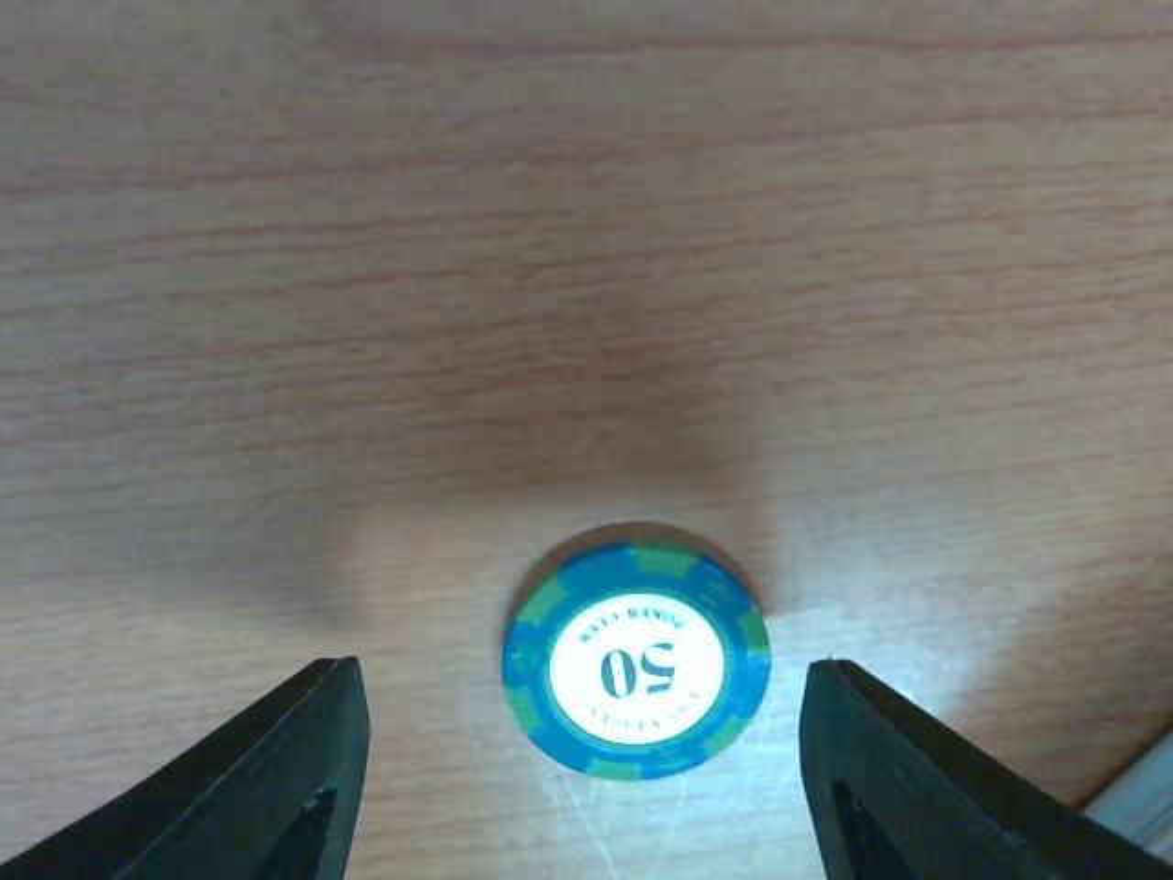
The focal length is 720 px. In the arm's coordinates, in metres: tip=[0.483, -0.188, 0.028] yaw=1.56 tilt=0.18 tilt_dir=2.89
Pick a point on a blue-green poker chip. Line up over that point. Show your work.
Blue-green poker chip: pixel (636, 675)
Where the gripper would land: (581, 658)
Offset right in the picture ≈ 0.008 m
Offset up in the picture ≈ -0.003 m
Picture right, in the arm's axes = (cos(yaw), sin(yaw)) = (cos(1.56), sin(1.56)) = (0.011, 1.000)
Picture up, in the arm's axes = (-sin(yaw), cos(yaw)) = (-1.000, 0.011)
Move = offset right × picture right + offset up × picture up = 0.008 × (0.011, 1.000) + (-0.003) × (-1.000, 0.011) = (0.003, 0.008) m
New position = tip + move = (0.483, -0.188) + (0.003, 0.008) = (0.486, -0.180) m
Length of the move = √(0.003² + 0.008²) = 0.009 m
Lined up already (within 0.02 m)? 0.009 < 0.02, so yes
